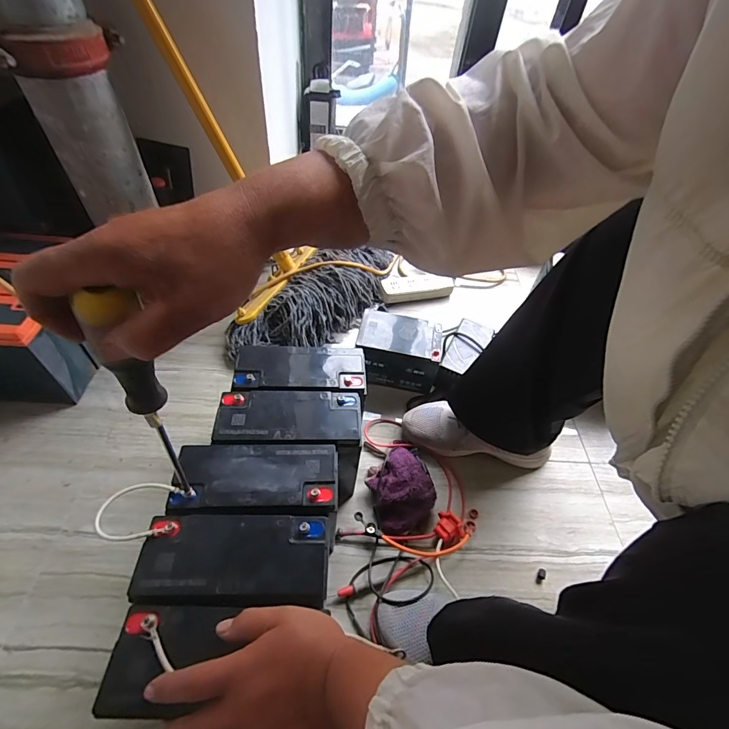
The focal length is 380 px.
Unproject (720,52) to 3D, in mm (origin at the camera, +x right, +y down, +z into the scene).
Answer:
(156, -137, 168)

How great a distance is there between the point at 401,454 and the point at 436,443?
0.066m

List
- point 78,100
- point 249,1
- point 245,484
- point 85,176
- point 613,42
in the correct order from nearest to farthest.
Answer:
point 613,42, point 245,484, point 78,100, point 85,176, point 249,1

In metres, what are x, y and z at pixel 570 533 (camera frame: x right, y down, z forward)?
(0.311, 0.255, 0.578)

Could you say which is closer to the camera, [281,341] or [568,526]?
[568,526]

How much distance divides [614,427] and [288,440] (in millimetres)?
325

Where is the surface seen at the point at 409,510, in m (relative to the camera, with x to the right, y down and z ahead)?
(0.064, 0.208, 0.547)

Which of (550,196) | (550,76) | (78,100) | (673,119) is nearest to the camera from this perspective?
(673,119)

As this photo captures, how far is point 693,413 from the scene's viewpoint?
7.33 inches

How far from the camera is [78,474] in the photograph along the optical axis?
0.576 meters

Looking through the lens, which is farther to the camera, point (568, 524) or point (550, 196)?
point (568, 524)

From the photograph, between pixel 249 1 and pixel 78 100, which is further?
pixel 249 1

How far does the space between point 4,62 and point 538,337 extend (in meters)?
0.734

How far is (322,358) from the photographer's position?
1.769 ft

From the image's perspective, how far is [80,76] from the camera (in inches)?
20.51

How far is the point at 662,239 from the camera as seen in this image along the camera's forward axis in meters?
0.207

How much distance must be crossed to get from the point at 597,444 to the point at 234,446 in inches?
24.39

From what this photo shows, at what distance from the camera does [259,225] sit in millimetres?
212

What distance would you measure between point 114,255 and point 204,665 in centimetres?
30.3

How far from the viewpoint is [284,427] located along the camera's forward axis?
46.1 cm

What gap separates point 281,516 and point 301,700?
0.153 metres

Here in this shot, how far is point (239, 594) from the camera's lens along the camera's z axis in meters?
0.347

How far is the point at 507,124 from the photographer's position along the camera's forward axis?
0.246 m
